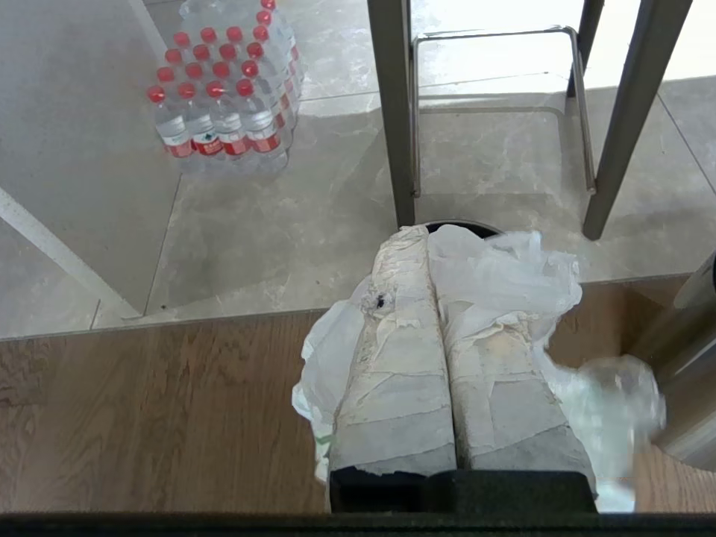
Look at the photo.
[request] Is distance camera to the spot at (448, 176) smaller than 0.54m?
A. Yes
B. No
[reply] B. No
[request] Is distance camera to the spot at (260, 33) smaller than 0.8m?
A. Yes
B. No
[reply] B. No
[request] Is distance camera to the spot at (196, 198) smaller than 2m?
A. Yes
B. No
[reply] A. Yes
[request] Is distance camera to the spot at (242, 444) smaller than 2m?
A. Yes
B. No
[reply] A. Yes
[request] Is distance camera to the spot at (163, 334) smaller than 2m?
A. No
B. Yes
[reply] B. Yes
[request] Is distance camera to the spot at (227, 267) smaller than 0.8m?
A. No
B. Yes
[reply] A. No
